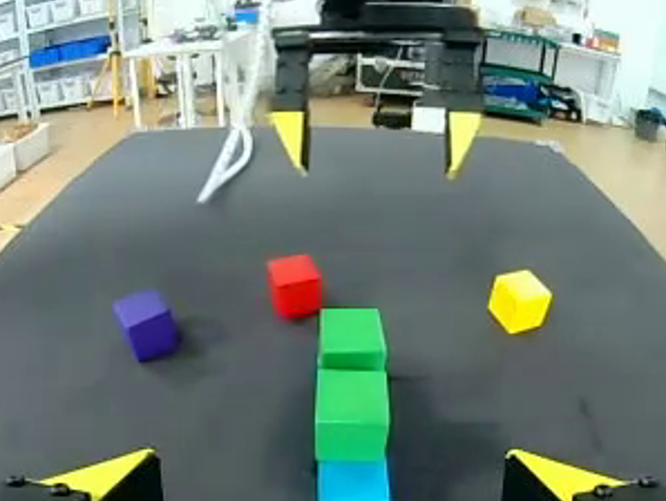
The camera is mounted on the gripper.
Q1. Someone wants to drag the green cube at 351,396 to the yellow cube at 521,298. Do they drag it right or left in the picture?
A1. Right.

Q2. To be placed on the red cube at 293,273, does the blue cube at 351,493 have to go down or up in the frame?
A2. Up.

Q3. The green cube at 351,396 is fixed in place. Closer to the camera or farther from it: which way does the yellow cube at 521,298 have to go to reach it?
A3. Closer.

